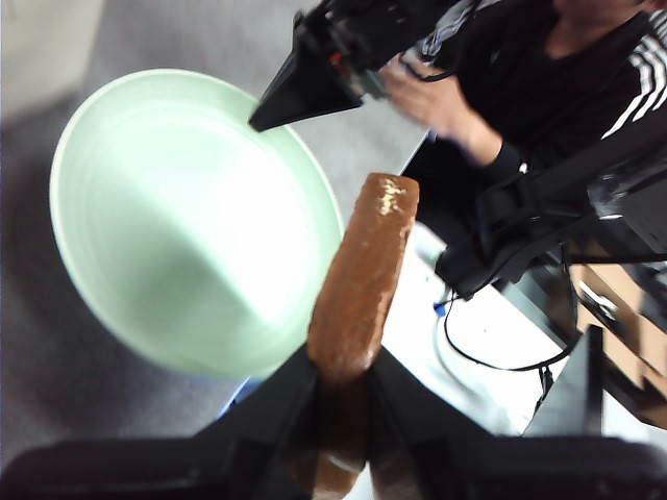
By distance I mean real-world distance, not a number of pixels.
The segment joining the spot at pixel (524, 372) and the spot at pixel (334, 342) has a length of 51.2 cm.
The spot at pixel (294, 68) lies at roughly 31.4 cm from the camera.
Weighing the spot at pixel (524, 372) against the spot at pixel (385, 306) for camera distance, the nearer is the spot at pixel (385, 306).
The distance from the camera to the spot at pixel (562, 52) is 85.3 cm.
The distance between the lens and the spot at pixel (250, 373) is 28.4 cm.
